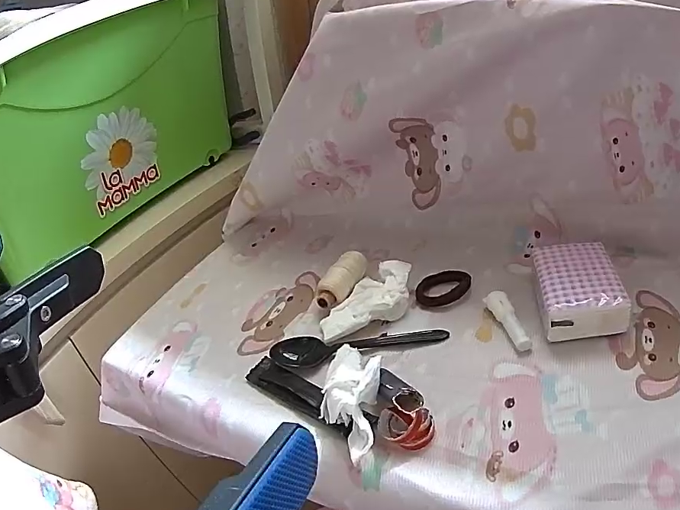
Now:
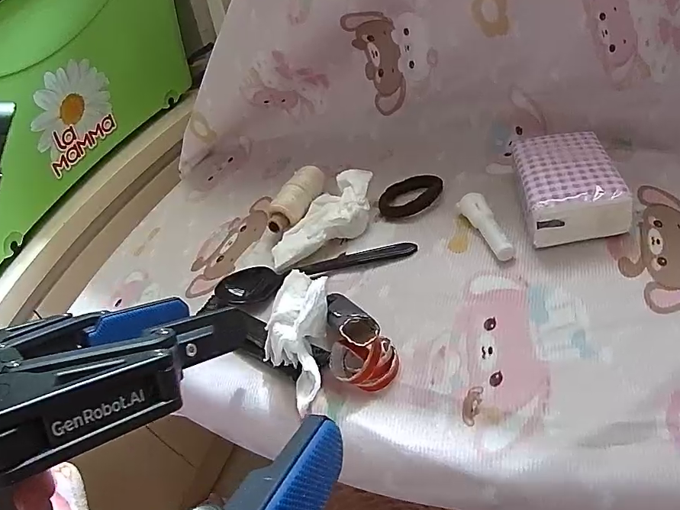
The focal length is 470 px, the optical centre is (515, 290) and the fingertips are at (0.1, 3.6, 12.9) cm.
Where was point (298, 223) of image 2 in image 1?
[343, 301]
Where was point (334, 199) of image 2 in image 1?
[377, 285]
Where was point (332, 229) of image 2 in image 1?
[376, 312]
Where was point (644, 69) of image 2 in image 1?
[648, 187]
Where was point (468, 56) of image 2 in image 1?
[497, 165]
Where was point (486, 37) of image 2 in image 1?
[515, 150]
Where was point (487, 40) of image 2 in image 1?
[515, 153]
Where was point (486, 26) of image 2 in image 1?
[516, 141]
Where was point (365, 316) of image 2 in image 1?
[411, 390]
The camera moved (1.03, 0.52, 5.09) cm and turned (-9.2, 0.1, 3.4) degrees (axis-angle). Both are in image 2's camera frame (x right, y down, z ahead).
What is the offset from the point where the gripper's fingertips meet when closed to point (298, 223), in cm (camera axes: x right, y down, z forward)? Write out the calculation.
Match in image 1: (343, 301)
Lens distortion: too large to triangulate
Estimated depth ≈ 26.4 cm
Right of the camera ≈ -13.3 cm
Down from the camera ≈ -4.1 cm
Offset = (right, down, depth) − fingertips = (-13.3, -4.1, 26.4) − (0.1, 3.6, 12.9) = (-13.4, -7.7, 13.5) cm
Would the fingertips close on that exact spot? no
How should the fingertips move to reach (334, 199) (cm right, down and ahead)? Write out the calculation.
Match in image 1: (377, 285)
Lens distortion: too large to triangulate
Estimated depth ≈ 27.0 cm
Right of the camera ≈ -11.1 cm
Down from the camera ≈ -5.6 cm
Offset = (right, down, depth) − fingertips = (-11.1, -5.6, 27.0) − (0.1, 3.6, 12.9) = (-11.2, -9.2, 14.1) cm
Would the fingertips close on that exact spot? no
